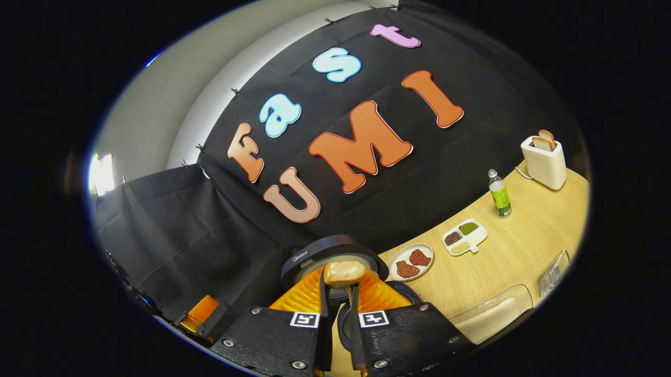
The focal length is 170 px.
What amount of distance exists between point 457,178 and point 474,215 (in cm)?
20.2

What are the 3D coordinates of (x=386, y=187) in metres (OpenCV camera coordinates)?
(0.220, -0.026, 0.732)

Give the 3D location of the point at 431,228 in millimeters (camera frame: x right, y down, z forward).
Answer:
(477, 205, 741)

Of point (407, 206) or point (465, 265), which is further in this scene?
point (407, 206)

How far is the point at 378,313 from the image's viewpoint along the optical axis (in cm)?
6.4

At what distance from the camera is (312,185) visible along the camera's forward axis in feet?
2.703

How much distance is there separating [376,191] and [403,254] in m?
0.349

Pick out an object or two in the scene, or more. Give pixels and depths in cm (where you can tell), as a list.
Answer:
- wooden spoon (344,273): 10.8 cm
- rice cooker (330,254)

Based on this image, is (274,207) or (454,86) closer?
(454,86)

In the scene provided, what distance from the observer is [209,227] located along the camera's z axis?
83.9cm

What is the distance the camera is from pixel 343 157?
71.9cm

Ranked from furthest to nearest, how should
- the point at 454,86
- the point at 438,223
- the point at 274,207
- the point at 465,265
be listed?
the point at 274,207 > the point at 438,223 > the point at 454,86 > the point at 465,265

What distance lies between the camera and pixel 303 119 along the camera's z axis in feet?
2.312

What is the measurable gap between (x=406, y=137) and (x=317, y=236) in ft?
2.523

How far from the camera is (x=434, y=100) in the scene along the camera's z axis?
510 mm

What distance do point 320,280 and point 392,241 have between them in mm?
808

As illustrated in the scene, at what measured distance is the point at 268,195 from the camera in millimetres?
952

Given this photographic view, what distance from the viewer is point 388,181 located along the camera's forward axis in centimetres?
71.7
